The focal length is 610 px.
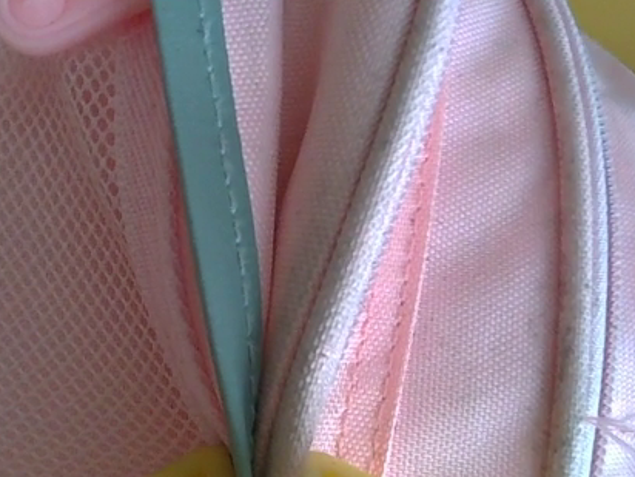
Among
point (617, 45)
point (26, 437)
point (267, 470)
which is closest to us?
point (267, 470)

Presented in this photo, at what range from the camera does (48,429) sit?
0.105m

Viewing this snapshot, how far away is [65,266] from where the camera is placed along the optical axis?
0.110 m

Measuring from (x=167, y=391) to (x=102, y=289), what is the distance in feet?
0.073

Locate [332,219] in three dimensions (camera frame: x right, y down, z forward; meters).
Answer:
(0.002, -0.003, 0.093)

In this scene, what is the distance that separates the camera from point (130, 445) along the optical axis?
10.6cm

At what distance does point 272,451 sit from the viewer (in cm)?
8.4

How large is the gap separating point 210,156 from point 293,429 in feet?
0.134

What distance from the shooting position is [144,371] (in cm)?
10.7

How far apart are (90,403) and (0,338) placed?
0.021m

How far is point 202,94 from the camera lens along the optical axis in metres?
0.091

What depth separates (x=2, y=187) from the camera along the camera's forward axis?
112mm

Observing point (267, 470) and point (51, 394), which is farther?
point (51, 394)

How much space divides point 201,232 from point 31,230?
45mm

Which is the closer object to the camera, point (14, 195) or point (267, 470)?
point (267, 470)

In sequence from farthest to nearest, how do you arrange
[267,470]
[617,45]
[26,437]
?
[617,45]
[26,437]
[267,470]

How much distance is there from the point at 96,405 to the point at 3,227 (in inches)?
1.51

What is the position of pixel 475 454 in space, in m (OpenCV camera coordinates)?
(0.030, 0.042, 0.120)

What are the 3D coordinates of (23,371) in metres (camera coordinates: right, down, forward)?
(-0.055, 0.025, 0.107)

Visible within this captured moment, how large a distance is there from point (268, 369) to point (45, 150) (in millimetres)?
62

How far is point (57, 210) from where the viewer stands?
0.111 metres

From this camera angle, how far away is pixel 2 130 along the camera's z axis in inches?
4.44

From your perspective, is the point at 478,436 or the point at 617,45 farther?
the point at 617,45
